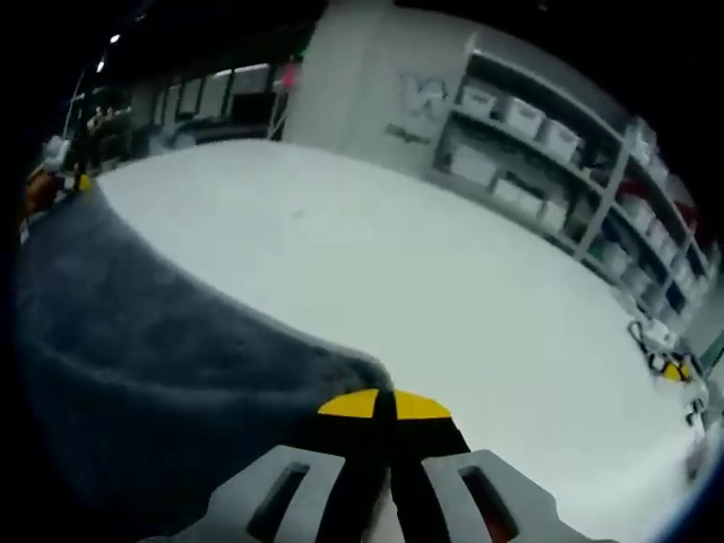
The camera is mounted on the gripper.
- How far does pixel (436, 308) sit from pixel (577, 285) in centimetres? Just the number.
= 46.0
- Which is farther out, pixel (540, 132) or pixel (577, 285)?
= pixel (540, 132)
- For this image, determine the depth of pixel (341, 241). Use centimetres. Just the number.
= 24.2
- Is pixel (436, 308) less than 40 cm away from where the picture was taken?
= yep
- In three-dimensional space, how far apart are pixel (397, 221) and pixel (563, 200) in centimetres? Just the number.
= 251.4
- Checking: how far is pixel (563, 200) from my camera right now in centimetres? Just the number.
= 181.4
